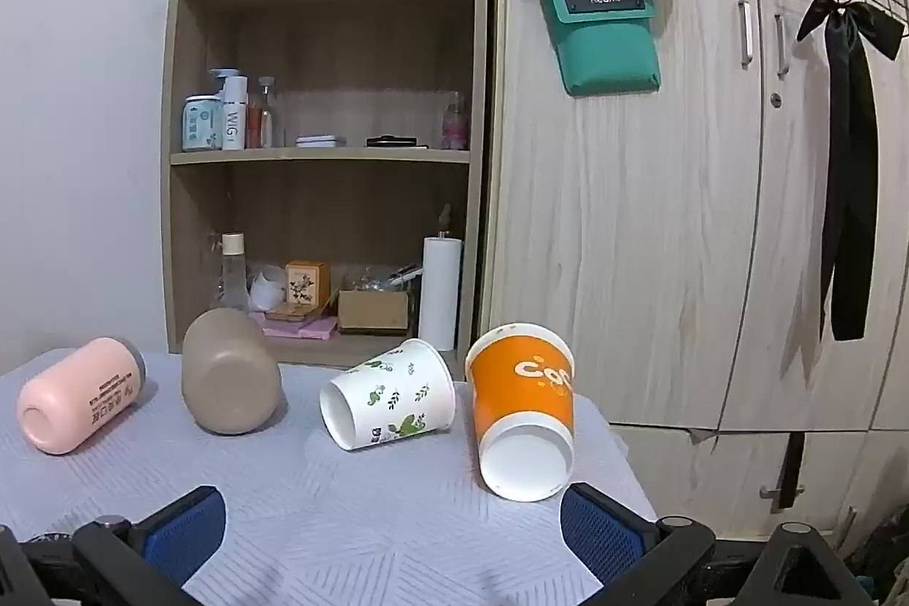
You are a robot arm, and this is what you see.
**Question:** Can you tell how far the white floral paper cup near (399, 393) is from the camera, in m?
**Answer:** approx. 0.389m

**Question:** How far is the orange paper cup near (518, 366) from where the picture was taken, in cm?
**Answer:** approx. 38.4cm

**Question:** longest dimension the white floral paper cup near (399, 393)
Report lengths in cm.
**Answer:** approx. 10.0cm

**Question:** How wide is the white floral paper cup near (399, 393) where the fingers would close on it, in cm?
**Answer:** approx. 6.1cm

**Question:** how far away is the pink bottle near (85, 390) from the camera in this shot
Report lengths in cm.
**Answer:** approx. 35.9cm

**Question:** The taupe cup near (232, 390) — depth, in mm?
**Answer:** approx. 387mm

